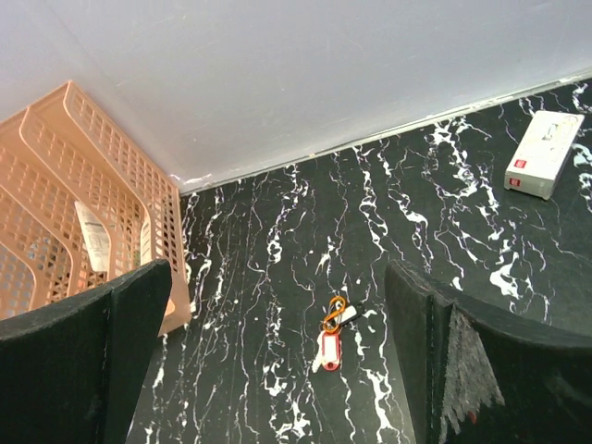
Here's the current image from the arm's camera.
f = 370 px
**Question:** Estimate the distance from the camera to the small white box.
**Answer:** About 0.446 metres.

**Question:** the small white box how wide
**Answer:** About 0.057 metres.

